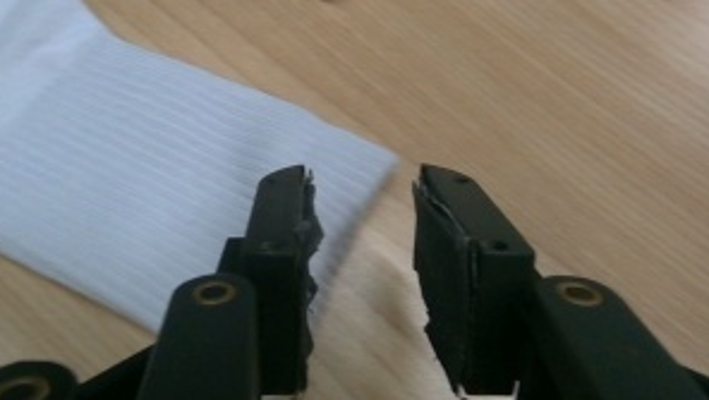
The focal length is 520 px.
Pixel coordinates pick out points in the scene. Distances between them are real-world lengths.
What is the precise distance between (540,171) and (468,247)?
0.082m

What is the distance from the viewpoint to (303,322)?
0.255ft

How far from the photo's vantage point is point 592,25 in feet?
0.559

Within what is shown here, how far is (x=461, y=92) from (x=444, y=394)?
85mm

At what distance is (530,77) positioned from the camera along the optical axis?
16.2 cm

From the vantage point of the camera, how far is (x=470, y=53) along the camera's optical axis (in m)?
0.164

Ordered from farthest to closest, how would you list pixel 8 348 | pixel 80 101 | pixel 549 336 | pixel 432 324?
pixel 80 101
pixel 8 348
pixel 432 324
pixel 549 336

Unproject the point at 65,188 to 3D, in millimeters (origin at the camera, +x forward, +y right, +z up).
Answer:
(141, -81, 3)

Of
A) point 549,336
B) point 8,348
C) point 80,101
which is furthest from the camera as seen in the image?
point 80,101

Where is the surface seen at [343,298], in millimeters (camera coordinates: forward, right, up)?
(134, -3, -25)

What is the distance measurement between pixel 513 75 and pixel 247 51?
0.271 ft

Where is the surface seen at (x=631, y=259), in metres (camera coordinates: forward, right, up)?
(0.141, 0.072, -0.015)

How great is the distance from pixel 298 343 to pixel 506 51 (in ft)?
0.406

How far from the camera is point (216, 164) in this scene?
0.139 m

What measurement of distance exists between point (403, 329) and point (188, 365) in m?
0.082

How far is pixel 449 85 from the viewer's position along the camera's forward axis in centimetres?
15.9

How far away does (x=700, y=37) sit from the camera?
0.170 meters

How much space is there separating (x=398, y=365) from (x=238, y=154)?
6.8 centimetres

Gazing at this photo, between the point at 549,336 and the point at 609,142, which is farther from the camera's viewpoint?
the point at 609,142

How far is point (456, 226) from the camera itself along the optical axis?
8.2cm

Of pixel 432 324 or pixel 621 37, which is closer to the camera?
pixel 432 324

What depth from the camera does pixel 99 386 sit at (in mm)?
61
